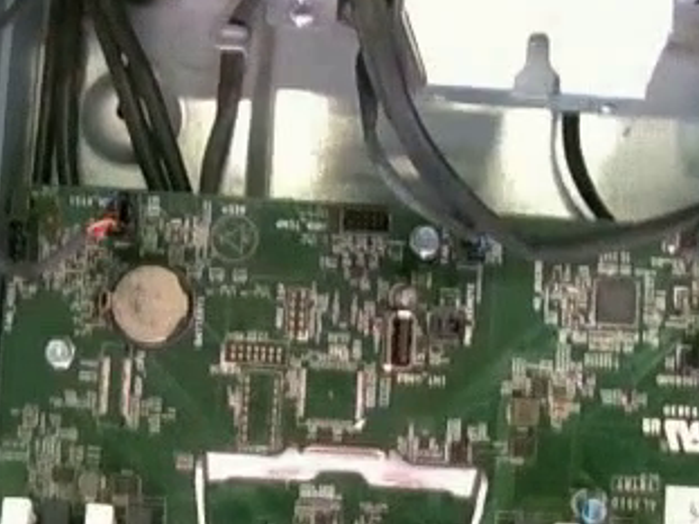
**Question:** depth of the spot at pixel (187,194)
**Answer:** 23.8 cm

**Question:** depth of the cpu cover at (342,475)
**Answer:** 23.2 cm

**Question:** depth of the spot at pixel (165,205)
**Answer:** 23.7 cm

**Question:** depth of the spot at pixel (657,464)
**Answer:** 23.7 cm

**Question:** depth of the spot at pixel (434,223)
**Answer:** 23.9 cm

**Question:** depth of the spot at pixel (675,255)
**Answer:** 24.2 cm

